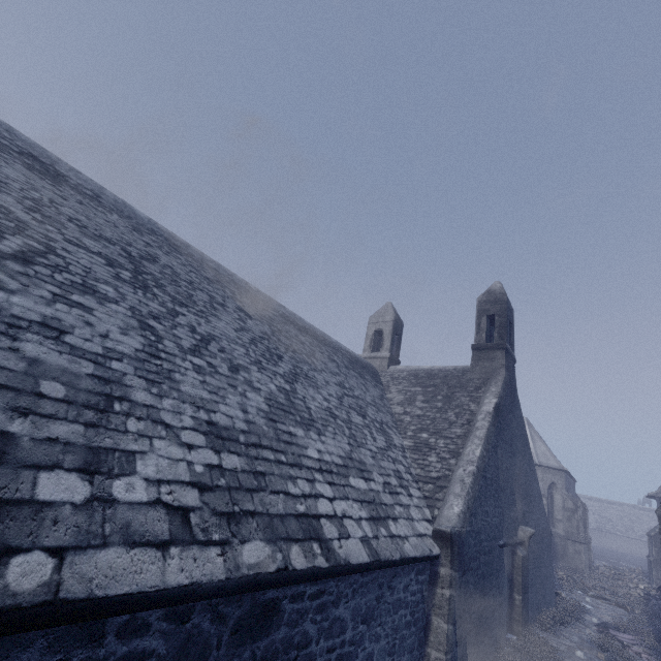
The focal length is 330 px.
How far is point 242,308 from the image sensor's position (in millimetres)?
9180

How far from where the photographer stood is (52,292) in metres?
4.08

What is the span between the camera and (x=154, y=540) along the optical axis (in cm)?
274

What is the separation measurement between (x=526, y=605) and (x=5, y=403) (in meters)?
14.9

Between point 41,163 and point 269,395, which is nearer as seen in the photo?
point 269,395

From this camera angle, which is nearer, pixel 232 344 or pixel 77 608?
pixel 77 608

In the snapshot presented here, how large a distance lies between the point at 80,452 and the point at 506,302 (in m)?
14.9

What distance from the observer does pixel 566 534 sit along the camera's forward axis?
2756 cm

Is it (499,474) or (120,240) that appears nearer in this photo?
(120,240)

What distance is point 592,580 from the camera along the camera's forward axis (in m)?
23.3

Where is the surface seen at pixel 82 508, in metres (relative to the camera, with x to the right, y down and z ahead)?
(-1.91, 1.37, 2.54)

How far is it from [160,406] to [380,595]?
173 inches

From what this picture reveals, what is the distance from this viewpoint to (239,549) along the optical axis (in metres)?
3.24

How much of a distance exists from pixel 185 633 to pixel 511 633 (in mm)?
12478

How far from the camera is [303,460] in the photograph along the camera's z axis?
17.6ft

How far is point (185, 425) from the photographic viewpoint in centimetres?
402

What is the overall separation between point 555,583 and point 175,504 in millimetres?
27252

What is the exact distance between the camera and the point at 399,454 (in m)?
9.16

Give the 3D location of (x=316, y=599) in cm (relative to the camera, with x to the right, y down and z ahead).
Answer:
(-17, 328, 403)

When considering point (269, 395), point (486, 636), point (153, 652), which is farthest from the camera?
point (486, 636)

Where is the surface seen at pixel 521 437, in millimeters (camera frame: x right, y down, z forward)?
(7793, 4371, 13516)

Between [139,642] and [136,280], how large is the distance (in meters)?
5.20

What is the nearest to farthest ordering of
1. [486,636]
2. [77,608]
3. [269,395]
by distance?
1. [77,608]
2. [269,395]
3. [486,636]
